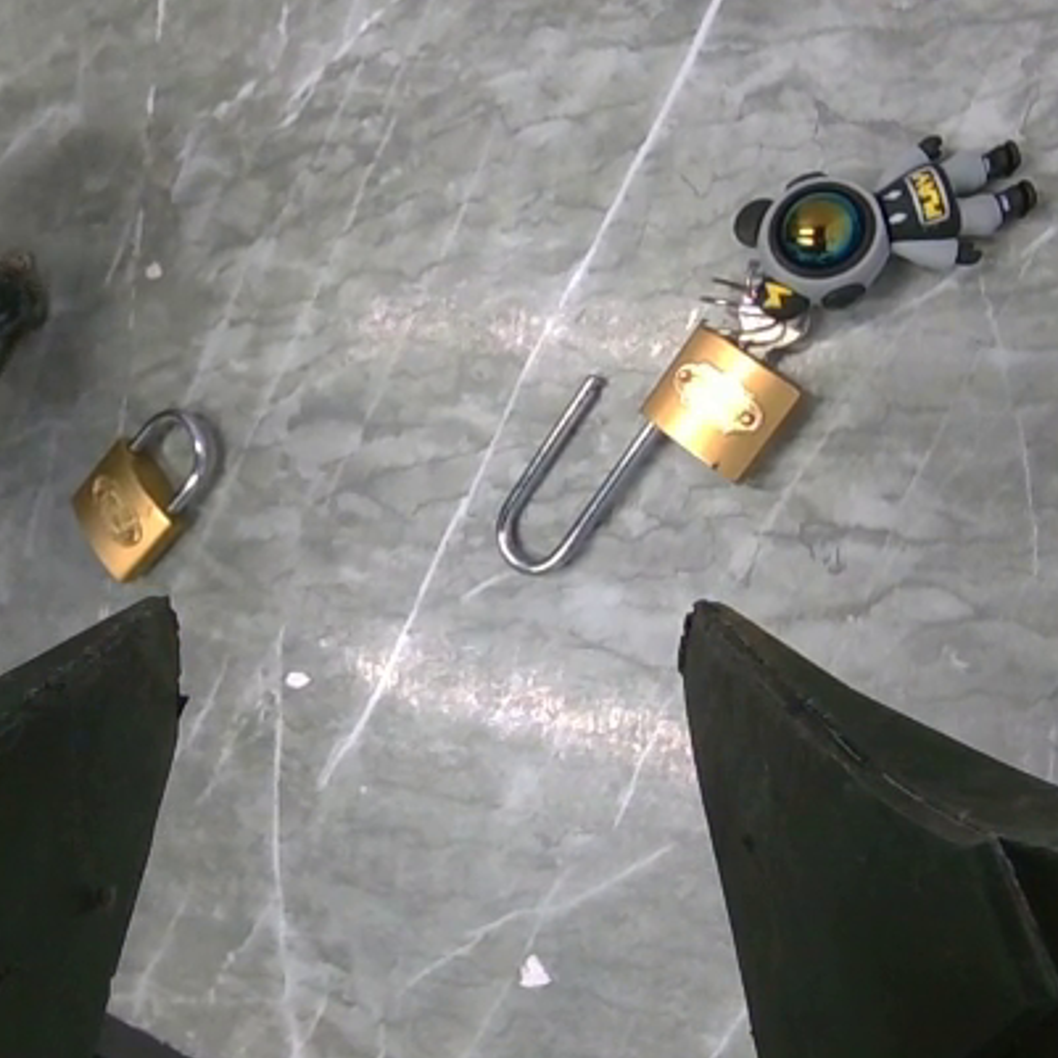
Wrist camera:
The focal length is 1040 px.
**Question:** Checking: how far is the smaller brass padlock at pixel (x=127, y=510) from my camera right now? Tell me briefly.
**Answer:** The smaller brass padlock at pixel (x=127, y=510) has a depth from the camera of 332 mm.

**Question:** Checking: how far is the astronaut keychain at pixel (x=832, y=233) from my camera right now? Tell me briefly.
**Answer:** The astronaut keychain at pixel (x=832, y=233) has a depth from the camera of 219 mm.

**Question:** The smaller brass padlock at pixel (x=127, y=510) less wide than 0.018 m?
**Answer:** No.

